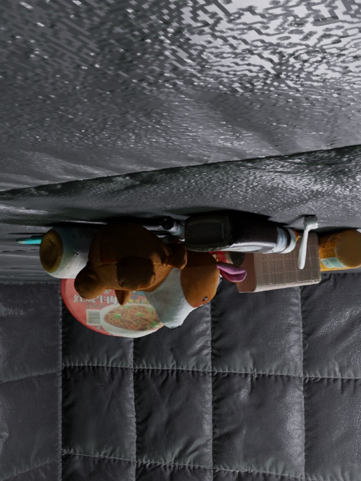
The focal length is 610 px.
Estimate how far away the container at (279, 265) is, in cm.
93.9
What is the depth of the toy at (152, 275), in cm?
78.0
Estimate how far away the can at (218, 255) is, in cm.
91.0
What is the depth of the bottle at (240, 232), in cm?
76.6
